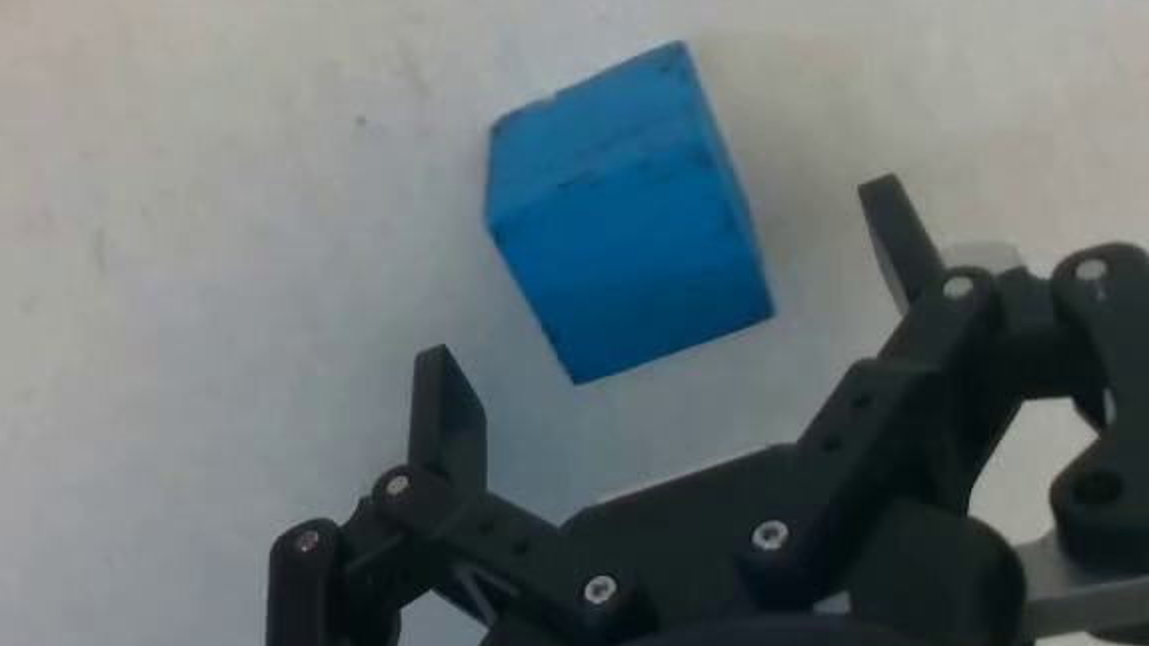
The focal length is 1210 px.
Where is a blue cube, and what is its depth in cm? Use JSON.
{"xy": [618, 211], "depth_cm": 25.4}
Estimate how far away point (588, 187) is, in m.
0.252
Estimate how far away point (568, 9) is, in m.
0.278
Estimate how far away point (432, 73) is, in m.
0.288
